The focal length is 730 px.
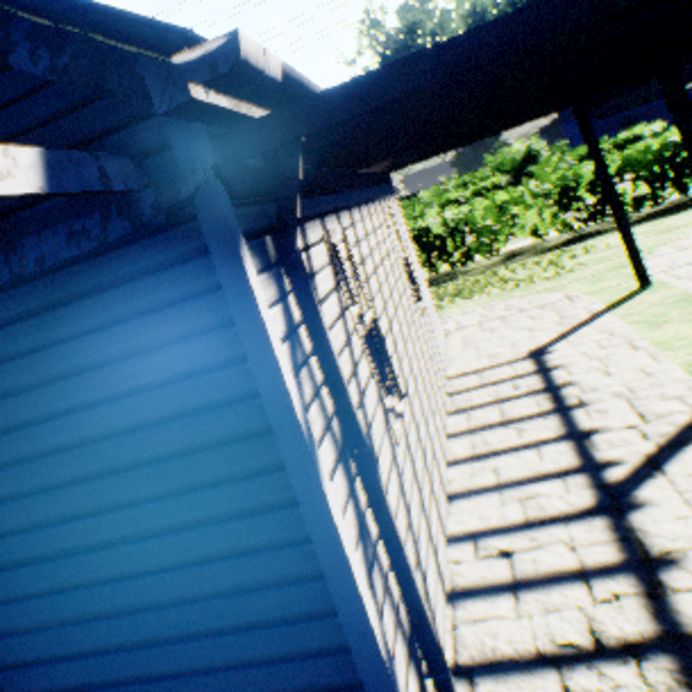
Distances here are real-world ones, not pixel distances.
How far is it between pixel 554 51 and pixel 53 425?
10.3 feet

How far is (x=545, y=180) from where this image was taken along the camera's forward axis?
20.6 metres

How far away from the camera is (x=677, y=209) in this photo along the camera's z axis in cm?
1965

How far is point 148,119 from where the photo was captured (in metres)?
3.04

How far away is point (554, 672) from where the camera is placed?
4.40 m

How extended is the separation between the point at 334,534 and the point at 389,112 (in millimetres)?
2185

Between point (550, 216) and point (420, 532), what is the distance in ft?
57.1

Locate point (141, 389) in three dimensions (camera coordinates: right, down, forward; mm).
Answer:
(-954, 198, 3322)

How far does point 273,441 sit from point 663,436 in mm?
4615

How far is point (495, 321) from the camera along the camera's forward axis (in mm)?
13525

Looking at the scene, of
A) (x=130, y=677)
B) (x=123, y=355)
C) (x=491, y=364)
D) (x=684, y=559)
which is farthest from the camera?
(x=491, y=364)

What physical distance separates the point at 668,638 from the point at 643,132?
35964mm

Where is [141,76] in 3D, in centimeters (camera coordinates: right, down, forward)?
(-78, -104, 259)

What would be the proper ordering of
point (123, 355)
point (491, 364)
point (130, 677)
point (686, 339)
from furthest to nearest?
point (491, 364) > point (686, 339) > point (130, 677) > point (123, 355)

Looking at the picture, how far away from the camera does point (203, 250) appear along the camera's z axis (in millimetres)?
3139

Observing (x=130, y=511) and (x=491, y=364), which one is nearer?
(x=130, y=511)

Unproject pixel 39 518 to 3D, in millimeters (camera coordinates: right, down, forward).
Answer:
(-1528, 856, 3547)

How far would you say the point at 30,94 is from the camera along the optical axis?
10.1 feet

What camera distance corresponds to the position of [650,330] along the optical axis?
1009 cm

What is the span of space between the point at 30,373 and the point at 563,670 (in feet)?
10.4

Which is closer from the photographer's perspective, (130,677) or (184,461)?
(184,461)

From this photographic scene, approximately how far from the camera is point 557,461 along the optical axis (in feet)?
23.0

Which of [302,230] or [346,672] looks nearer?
[346,672]
